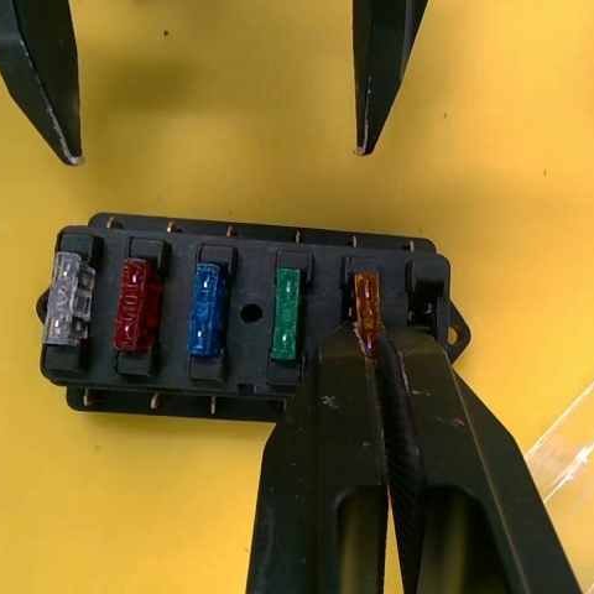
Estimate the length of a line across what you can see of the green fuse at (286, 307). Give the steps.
Actual size ~ 1.9 cm
Endpoints: (283, 361), (289, 268)
Size in the image = sqrt((289 - 283)**2 + (361 - 268)**2) = 93 px
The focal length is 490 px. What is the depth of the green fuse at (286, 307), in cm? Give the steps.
Distance from the camera = focal length * actual size / size in the image = 490 * 1.9 / 93 = 10.0 cm
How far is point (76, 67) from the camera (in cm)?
11.3
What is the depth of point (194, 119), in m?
0.134
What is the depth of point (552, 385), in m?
0.131
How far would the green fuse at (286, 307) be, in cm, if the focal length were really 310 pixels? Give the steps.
Distance from the camera = focal length * actual size / size in the image = 310 * 1.9 / 93 = 6.3 cm
